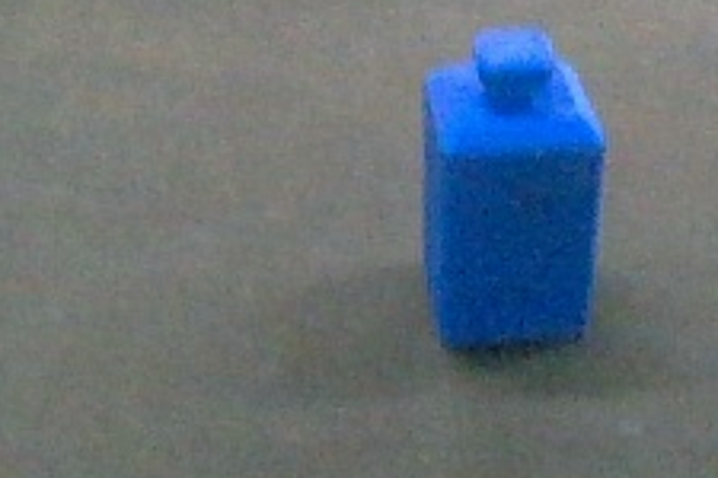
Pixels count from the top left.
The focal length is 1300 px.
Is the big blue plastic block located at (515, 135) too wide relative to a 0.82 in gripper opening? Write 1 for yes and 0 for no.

1

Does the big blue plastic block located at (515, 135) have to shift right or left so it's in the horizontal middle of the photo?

left

